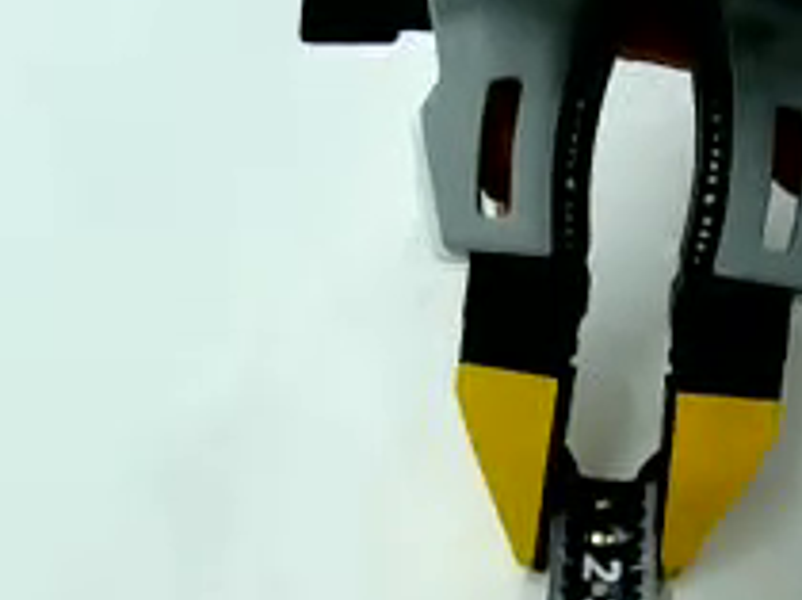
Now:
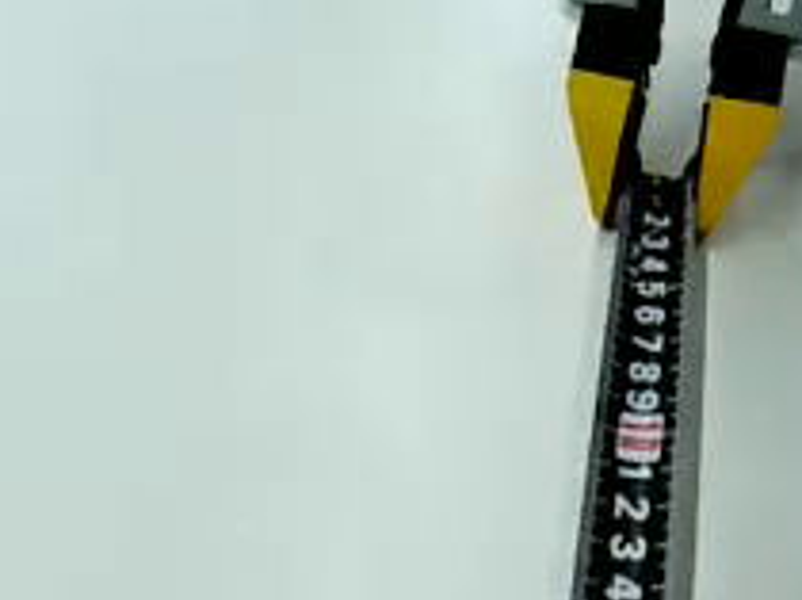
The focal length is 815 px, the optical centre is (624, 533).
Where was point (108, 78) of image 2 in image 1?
[57, 86]
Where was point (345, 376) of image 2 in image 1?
[305, 375]
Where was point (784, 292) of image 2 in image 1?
hidden
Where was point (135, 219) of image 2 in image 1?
[88, 228]
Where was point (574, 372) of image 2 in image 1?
hidden
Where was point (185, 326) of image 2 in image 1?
[142, 334]
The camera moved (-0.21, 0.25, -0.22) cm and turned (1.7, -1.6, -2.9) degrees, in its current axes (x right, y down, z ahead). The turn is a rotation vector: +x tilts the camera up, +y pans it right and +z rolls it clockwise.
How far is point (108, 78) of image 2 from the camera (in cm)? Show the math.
Match in image 1: (57, 86)
Lens distortion: too large to triangulate
Estimated depth ≈ 30.8 cm
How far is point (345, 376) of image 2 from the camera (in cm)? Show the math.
Match in image 1: (305, 375)
Lens distortion: too large to triangulate
Estimated depth ≈ 21.4 cm
